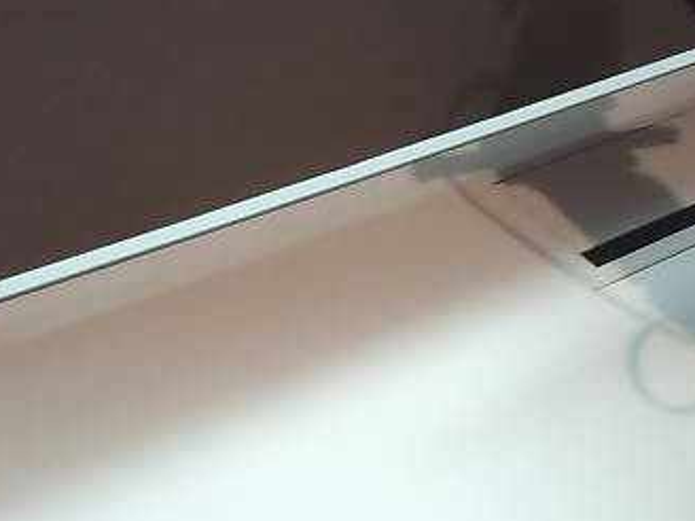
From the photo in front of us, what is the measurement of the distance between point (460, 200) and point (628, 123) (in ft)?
0.503

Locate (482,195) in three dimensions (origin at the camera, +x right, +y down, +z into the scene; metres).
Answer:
(0.082, -0.039, 0.590)

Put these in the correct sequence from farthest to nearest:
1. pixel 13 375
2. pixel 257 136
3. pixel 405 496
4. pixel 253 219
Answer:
1. pixel 253 219
2. pixel 257 136
3. pixel 13 375
4. pixel 405 496

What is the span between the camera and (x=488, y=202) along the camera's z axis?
58.4cm

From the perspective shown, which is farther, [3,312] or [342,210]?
[342,210]

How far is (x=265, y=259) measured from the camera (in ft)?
1.759

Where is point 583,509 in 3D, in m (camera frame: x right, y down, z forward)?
(0.103, 0.109, 0.412)

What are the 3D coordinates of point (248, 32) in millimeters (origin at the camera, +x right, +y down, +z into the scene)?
(-47, -109, 472)

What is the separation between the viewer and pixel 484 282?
528 mm

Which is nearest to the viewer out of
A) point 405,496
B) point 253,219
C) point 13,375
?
point 405,496

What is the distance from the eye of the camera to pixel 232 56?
0.476 meters

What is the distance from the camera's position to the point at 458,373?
0.473 metres

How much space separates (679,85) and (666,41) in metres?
0.048

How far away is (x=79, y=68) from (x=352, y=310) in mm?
179

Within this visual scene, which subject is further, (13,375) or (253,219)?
(253,219)

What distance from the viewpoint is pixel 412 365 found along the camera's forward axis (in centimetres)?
47.6

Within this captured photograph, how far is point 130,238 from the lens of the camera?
0.508 m

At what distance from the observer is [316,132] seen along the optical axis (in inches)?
21.08

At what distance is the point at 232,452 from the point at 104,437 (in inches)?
2.30

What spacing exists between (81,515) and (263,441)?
0.085 metres

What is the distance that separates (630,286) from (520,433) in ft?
0.429

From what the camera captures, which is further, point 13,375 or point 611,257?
point 611,257

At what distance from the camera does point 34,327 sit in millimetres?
489
